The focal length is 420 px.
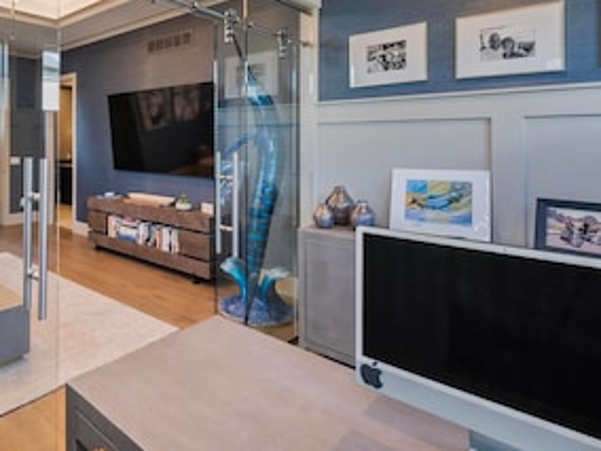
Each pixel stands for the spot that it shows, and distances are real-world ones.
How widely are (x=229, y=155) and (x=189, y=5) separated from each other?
4.07 feet

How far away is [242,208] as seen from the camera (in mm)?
3292

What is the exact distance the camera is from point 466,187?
2837 mm

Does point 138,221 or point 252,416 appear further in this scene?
point 138,221

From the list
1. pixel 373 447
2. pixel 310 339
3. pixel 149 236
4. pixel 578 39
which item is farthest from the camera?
pixel 149 236

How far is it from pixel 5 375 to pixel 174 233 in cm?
225

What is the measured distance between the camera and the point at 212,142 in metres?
4.11

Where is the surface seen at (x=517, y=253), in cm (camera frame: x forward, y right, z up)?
(102, 37, -4)

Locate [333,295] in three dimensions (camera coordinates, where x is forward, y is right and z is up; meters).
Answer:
(2.88, 0.11, -0.40)

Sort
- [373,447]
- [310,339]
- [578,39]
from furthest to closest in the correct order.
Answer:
[310,339] → [578,39] → [373,447]

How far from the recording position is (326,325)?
293 cm

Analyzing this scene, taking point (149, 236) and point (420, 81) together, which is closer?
point (420, 81)

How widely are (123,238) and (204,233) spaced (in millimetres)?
1199

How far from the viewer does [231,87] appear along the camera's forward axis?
331 cm

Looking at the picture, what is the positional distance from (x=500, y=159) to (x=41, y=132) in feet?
8.18

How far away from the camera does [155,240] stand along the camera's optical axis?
14.1 feet

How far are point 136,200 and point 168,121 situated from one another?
3.24 feet

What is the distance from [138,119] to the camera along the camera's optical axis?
4.51 metres

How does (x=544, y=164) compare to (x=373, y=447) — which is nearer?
(x=373, y=447)

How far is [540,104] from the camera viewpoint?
267 cm

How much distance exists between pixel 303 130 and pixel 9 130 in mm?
2037

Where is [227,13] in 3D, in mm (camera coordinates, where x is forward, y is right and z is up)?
(2843, -540, 1518)

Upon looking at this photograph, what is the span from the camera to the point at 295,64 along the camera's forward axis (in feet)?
10.5
